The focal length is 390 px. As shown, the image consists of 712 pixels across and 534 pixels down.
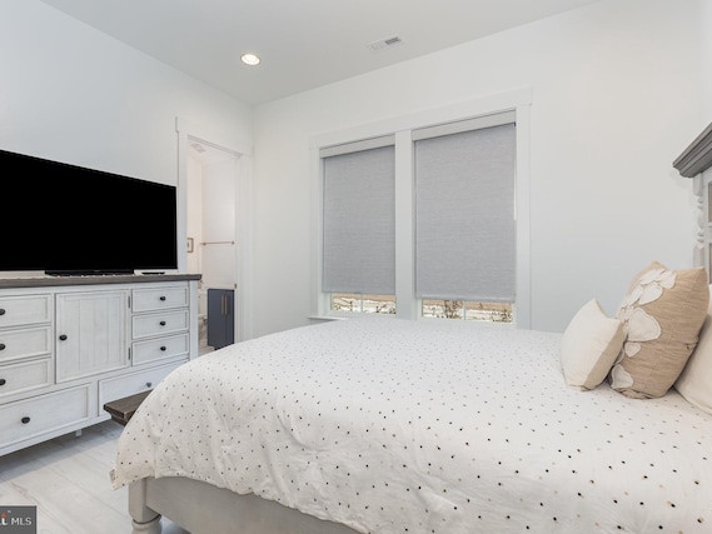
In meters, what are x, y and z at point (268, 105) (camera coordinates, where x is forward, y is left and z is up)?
(4.11, 0.93, 1.72)

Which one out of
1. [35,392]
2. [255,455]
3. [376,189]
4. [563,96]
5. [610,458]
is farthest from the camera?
[376,189]

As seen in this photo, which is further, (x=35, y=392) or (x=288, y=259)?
(x=288, y=259)

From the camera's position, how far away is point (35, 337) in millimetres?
2074

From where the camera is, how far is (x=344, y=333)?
1970 mm

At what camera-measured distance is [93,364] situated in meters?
2.35

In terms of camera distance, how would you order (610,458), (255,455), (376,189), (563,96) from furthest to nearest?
1. (376,189)
2. (563,96)
3. (255,455)
4. (610,458)

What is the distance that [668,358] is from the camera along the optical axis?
3.28 feet

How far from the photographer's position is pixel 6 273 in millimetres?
2387

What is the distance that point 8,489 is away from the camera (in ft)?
5.99

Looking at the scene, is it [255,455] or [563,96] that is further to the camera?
[563,96]

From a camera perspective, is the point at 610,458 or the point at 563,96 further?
the point at 563,96

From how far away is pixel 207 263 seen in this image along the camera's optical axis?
559cm

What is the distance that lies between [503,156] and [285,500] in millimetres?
2746

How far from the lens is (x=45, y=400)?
2.11 metres

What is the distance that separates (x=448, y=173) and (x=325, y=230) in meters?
1.29

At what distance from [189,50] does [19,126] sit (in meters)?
1.36

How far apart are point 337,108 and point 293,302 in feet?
6.37

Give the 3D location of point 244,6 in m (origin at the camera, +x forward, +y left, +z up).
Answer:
(2.62, 0.76, 1.76)

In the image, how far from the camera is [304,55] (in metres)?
3.22

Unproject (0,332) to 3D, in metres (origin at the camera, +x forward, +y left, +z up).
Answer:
(1.94, 1.80, -0.33)

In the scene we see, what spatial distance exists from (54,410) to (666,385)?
9.13ft

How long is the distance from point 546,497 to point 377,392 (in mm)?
456
